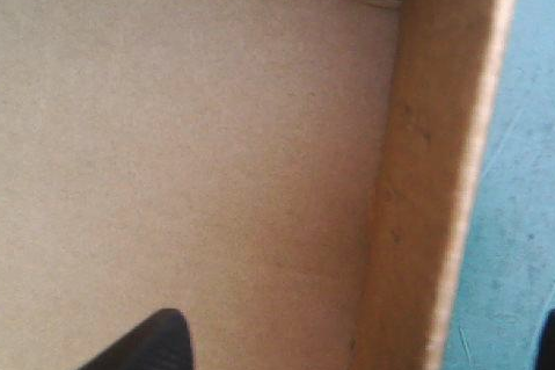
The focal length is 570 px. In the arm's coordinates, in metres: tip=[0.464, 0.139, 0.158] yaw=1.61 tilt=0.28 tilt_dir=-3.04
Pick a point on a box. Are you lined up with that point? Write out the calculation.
Box: at (234, 145)
Where the gripper would land: (362, 278)
Error right in the picture ≈ -0.042 m
Error up in the picture ≈ 0.043 m
Picture right, in the arm's axes = (cos(yaw), sin(yaw)) = (cos(1.61), sin(1.61)) = (-0.039, 0.999)
Picture up, in the arm's axes = (-sin(yaw), cos(yaw)) = (-0.999, -0.039)
Move = error right × picture right + error up × picture up = -0.042 × (-0.039, 0.999) + 0.043 × (-0.999, -0.039) = (-0.041, -0.044) m
New position = tip + move = (0.464, 0.139) + (-0.041, -0.044) = (0.423, 0.095) m
Distance to move = √((-0.041)² + (-0.044)²) = 0.060 m
Lined up (within 0.02 m)? 0.060 ≥ 0.02, so no
